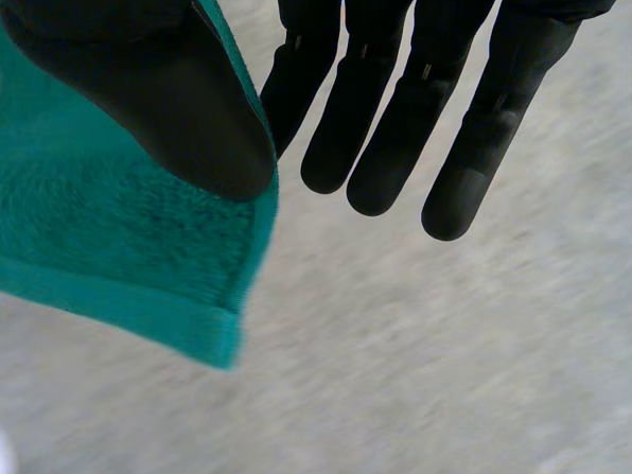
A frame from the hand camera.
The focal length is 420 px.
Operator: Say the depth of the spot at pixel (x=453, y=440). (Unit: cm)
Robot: 71.6
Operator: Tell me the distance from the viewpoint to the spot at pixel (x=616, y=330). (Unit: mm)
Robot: 773
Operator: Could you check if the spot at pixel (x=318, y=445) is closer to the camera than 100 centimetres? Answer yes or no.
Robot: Yes.
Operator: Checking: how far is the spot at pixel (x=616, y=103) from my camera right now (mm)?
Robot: 708
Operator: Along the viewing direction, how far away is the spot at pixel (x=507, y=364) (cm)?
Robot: 72.3
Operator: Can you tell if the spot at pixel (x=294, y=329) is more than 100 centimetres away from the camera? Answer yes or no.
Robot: No.
